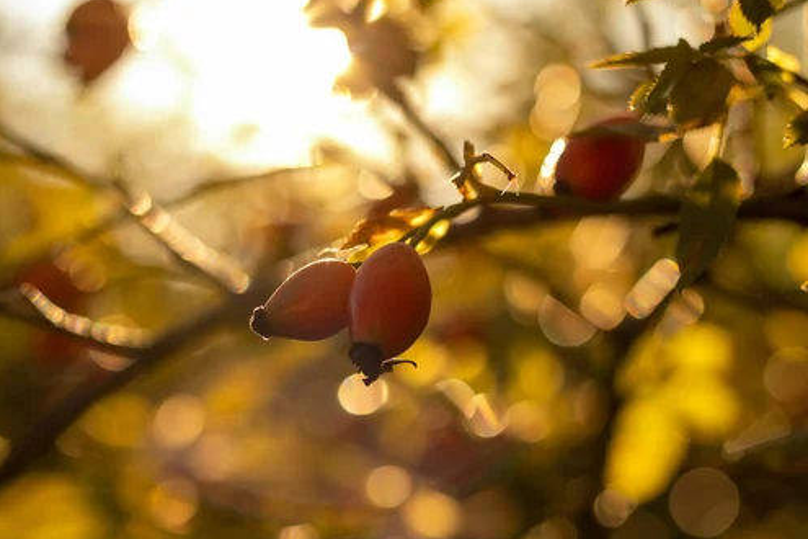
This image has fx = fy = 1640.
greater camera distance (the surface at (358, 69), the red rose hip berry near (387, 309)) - The surface at (358, 69)
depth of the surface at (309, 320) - 24.8 centimeters
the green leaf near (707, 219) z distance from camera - 24.8 centimeters
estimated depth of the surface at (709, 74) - 25.4 centimeters
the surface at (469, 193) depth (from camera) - 26.0 centimeters
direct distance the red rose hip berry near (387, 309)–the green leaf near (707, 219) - 5.1 centimeters
